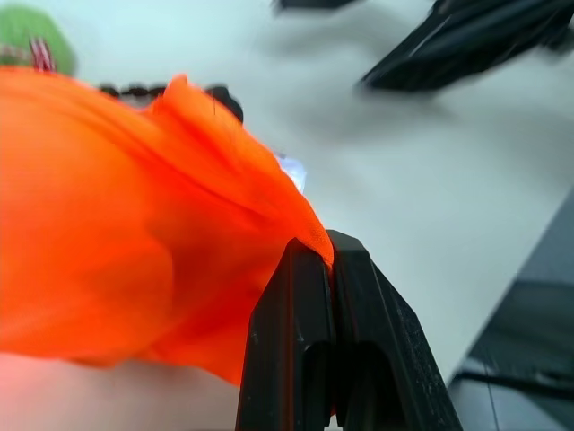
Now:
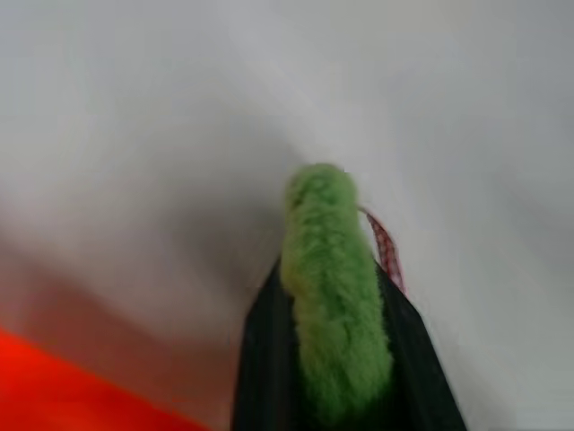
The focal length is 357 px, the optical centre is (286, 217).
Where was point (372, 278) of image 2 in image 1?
on the gripper
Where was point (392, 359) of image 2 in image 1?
on the gripper
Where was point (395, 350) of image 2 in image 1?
on the gripper
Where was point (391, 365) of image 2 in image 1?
on the gripper
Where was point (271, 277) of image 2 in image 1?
on the gripper
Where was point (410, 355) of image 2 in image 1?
on the gripper
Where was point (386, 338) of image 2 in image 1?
on the gripper
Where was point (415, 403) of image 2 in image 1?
on the gripper
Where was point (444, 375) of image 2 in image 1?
on the gripper
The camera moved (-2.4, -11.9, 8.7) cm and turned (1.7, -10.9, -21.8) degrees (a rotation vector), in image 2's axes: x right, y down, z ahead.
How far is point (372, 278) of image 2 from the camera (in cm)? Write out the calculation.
In image 1: it moves with the camera, so can't triangulate
Depth ≈ 6.3 cm
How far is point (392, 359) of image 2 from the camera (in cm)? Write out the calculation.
In image 1: it moves with the camera, so can't triangulate
Depth ≈ 5.8 cm
